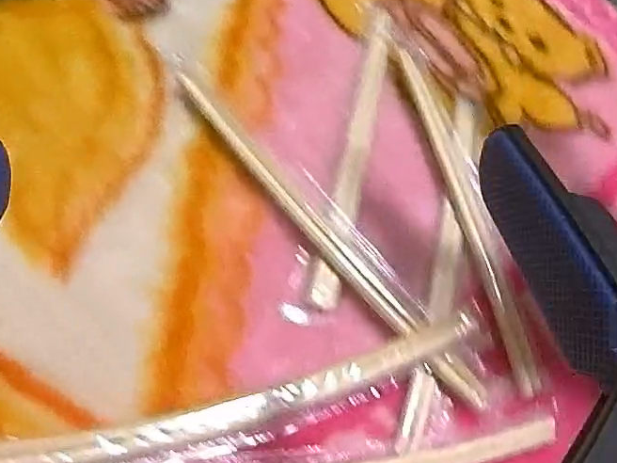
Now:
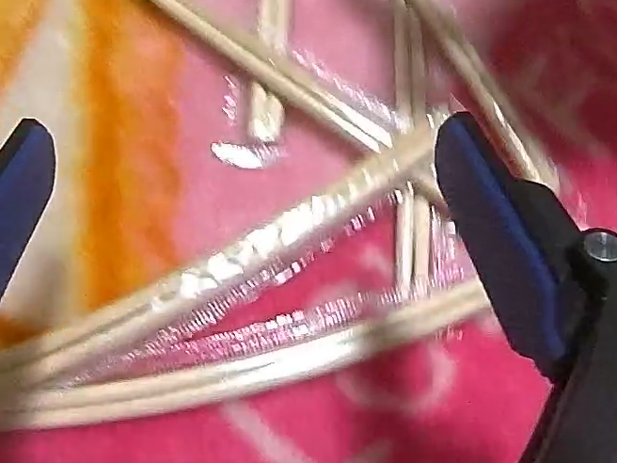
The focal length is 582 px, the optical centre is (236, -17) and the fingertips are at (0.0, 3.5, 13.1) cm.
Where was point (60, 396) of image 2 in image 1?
out of view
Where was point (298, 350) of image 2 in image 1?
out of view
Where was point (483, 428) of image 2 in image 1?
out of view
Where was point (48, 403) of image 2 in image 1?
out of view
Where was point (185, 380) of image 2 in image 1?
out of view
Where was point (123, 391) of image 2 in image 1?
out of view
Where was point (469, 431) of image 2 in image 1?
out of view
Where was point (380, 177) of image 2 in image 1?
[406, 355]
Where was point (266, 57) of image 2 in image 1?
[332, 237]
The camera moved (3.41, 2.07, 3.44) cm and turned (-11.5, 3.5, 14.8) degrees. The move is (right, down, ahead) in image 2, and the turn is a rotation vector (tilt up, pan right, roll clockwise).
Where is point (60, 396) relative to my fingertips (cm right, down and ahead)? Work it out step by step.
Match in image 1: out of view, so can't triangulate
Estimated depth ≈ 11.2 cm
Right of the camera ≈ -4.3 cm
Down from the camera ≈ 10.2 cm
Offset = (right, down, depth) − fingertips = (-4.3, 10.2, 11.2) − (0.0, 3.5, 13.1) = (-4.3, 6.7, -1.9) cm
Is that point where the fingertips would close? no
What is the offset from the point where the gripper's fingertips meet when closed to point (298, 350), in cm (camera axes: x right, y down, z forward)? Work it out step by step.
Match in image 1: out of view, so can't triangulate
Estimated depth ≈ 12.6 cm
Right of the camera ≈ 1.6 cm
Down from the camera ≈ 9.3 cm
Offset = (right, down, depth) − fingertips = (1.6, 9.3, 12.6) − (0.0, 3.5, 13.1) = (1.6, 5.8, -0.5) cm
Is that point where the fingertips would close? no
